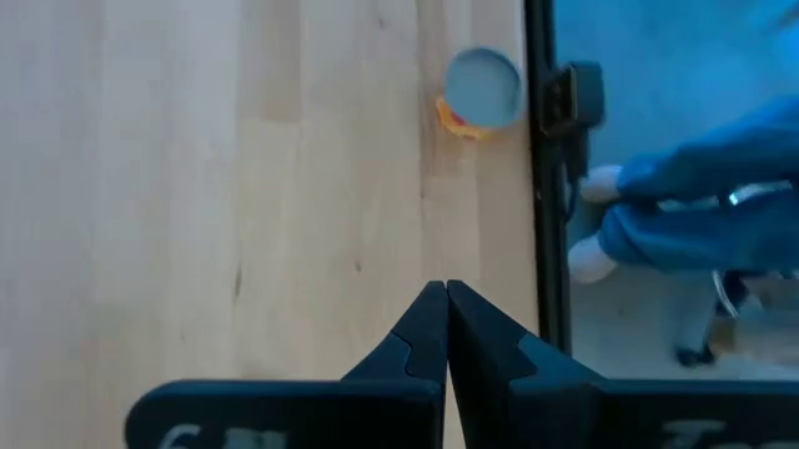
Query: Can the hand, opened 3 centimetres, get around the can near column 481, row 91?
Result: No.
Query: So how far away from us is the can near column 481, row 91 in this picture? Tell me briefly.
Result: Maybe 31.0 centimetres.
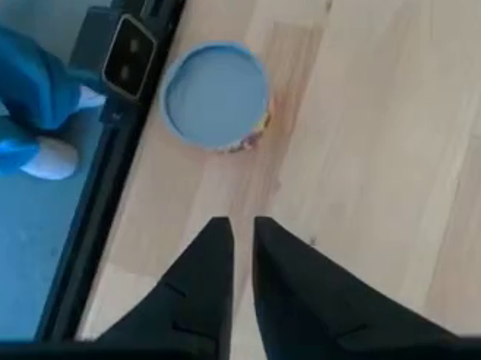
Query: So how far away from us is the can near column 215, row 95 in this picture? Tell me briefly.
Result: Maybe 27.7 centimetres.
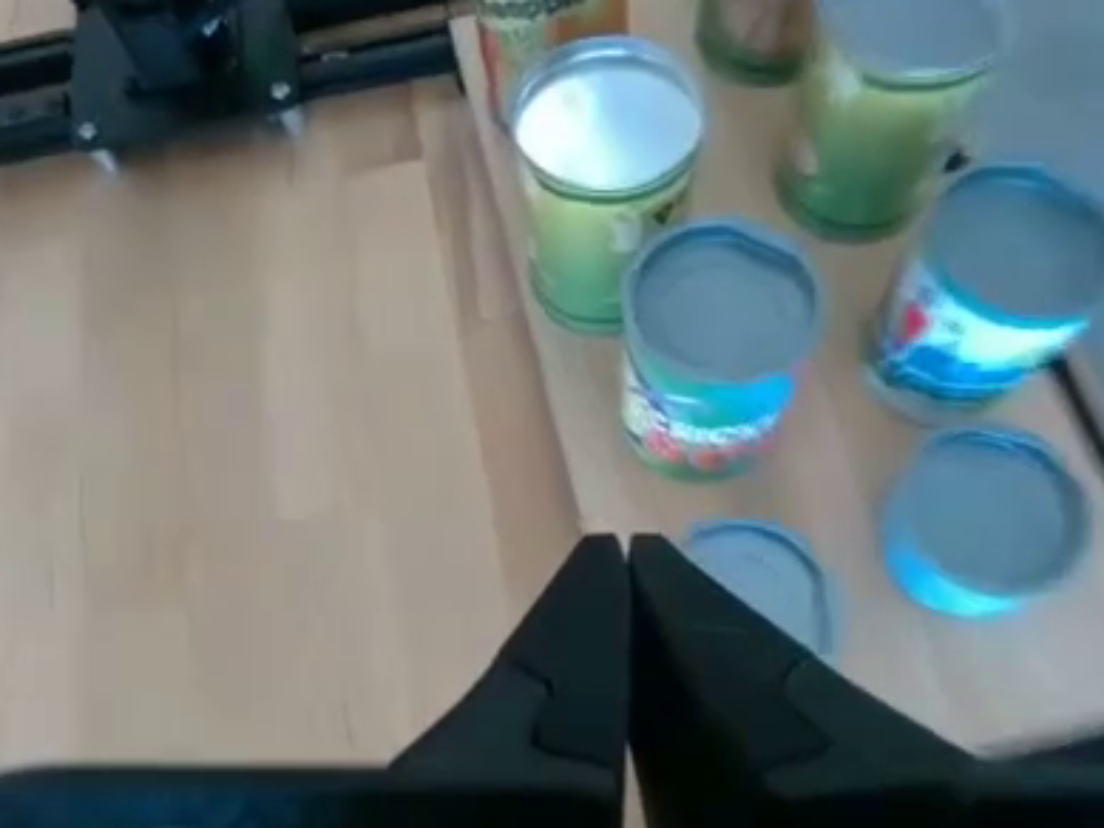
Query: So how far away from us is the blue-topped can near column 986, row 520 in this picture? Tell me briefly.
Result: Maybe 31.1 centimetres.
